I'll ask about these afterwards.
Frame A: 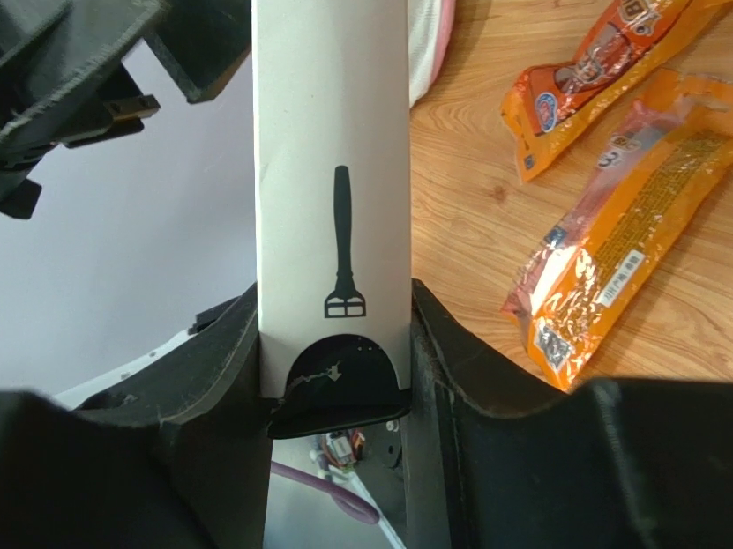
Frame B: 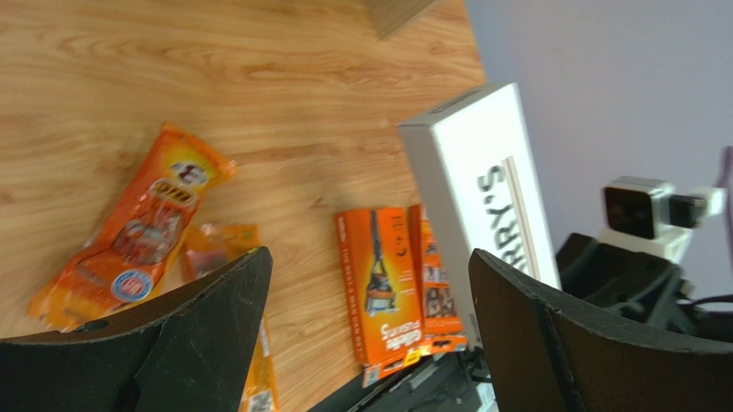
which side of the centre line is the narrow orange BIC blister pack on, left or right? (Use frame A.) right
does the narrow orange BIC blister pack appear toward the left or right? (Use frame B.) left
